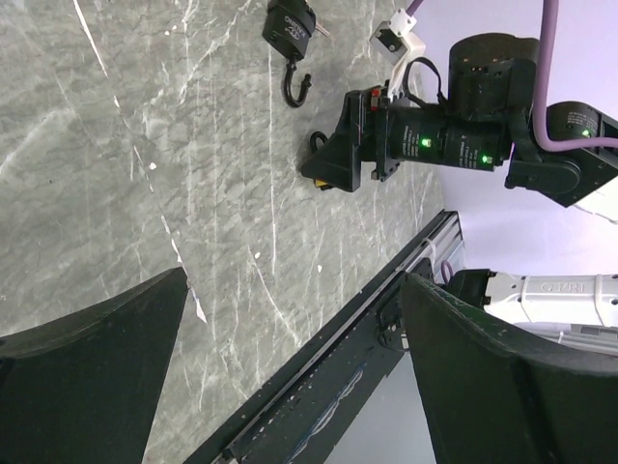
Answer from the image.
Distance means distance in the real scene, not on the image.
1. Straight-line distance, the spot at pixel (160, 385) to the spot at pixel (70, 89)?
Around 25.1 cm.
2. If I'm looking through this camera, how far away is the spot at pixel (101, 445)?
Around 9.1 cm.
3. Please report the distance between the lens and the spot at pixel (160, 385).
Around 12.6 cm.
